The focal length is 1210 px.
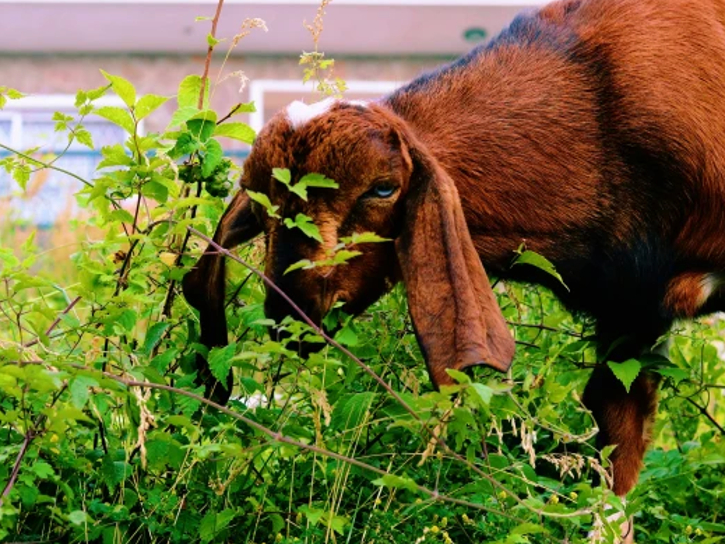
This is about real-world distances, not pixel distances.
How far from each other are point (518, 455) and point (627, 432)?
0.34m

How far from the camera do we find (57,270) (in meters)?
8.67

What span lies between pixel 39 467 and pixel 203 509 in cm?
51

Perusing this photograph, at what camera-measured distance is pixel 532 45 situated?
11.4 feet

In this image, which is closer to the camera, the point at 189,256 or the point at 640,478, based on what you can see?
the point at 189,256

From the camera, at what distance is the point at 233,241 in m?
3.20

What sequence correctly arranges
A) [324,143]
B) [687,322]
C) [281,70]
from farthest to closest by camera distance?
[281,70]
[687,322]
[324,143]

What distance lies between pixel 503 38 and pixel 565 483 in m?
1.36

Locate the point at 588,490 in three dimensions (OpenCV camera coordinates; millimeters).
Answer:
(503, 484, 2702)

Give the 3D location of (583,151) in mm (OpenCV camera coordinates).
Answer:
(599, -326, 3283)

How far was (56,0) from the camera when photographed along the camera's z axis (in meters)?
11.0

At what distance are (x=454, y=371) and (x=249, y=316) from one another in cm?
80

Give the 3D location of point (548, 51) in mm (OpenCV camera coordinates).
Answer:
(527, -626, 3428)

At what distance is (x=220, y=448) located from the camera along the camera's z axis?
8.51ft

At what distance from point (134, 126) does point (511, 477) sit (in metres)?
1.27

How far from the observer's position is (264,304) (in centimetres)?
297

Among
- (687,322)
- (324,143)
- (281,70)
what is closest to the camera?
(324,143)

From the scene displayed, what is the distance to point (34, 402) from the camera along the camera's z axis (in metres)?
2.70

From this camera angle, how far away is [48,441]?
9.26 ft

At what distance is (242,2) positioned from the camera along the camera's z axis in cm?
1103

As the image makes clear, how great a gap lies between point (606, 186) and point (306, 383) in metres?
0.99

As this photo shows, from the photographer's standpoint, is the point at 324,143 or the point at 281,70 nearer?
the point at 324,143

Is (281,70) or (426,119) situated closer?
(426,119)
